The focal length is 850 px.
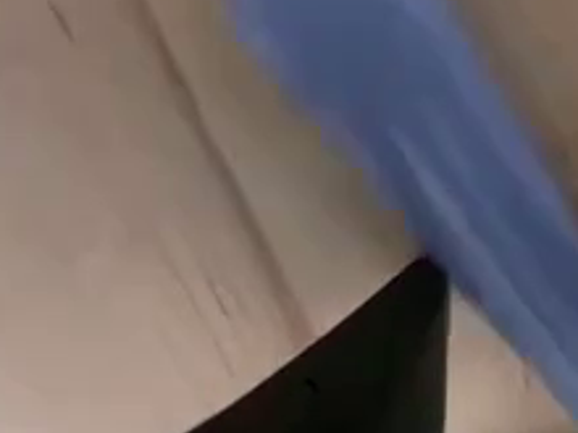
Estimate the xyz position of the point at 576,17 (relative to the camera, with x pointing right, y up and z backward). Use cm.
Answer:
(2.6, 1.8, -7.4)

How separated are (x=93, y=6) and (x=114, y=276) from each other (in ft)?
0.11

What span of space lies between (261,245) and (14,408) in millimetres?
45

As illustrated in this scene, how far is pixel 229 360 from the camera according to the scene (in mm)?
112

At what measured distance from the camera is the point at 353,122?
3.30 inches

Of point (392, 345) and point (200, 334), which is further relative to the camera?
point (200, 334)

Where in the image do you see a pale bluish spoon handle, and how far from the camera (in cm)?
(434,164), 8.6 cm

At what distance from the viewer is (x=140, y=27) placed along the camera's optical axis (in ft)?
0.26

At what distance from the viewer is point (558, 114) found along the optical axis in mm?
81

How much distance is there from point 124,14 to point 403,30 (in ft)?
0.08

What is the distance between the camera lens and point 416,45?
0.08 metres

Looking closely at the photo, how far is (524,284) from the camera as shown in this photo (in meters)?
0.10

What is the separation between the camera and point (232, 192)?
91mm

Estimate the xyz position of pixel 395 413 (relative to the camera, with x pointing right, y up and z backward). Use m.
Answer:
(0.009, -0.016, -0.070)

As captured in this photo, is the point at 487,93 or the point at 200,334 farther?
the point at 200,334

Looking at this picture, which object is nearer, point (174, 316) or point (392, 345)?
point (392, 345)

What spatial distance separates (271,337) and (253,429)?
42 millimetres

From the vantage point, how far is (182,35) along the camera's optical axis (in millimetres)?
80
